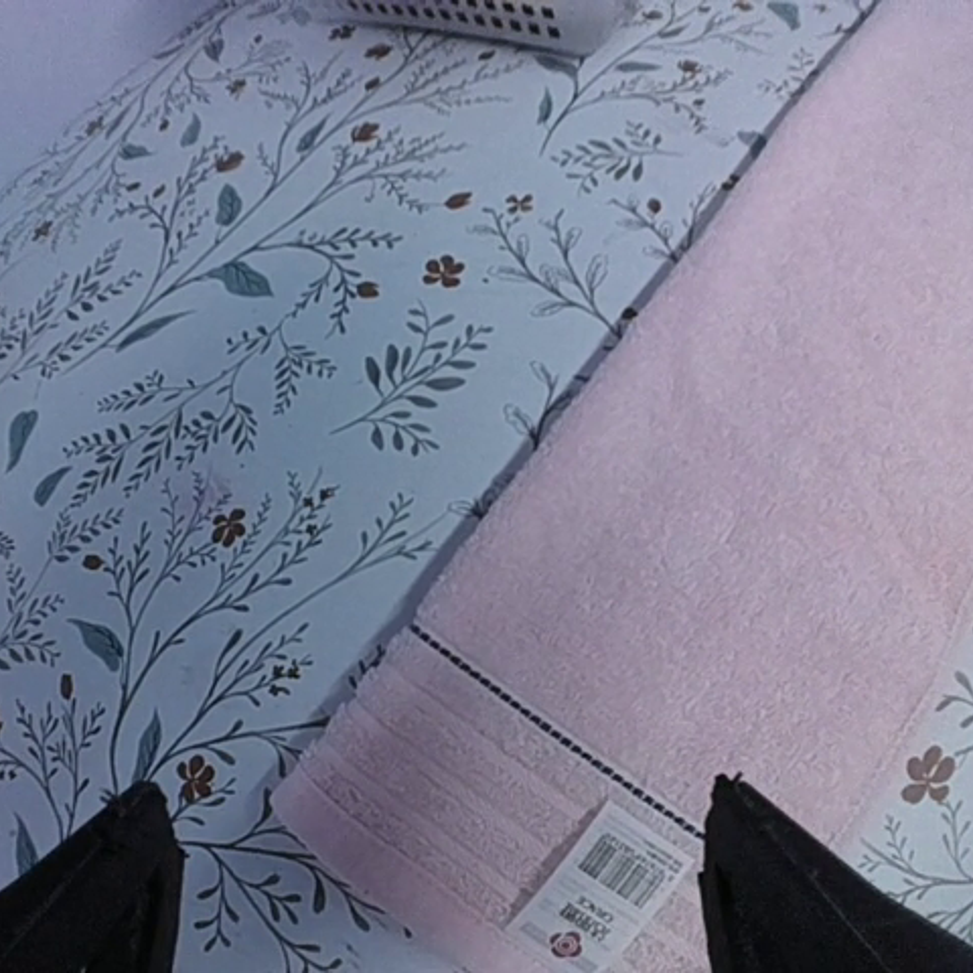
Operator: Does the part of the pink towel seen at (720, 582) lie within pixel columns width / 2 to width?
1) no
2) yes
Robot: 2)
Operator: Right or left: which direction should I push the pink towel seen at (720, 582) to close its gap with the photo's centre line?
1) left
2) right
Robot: 1)
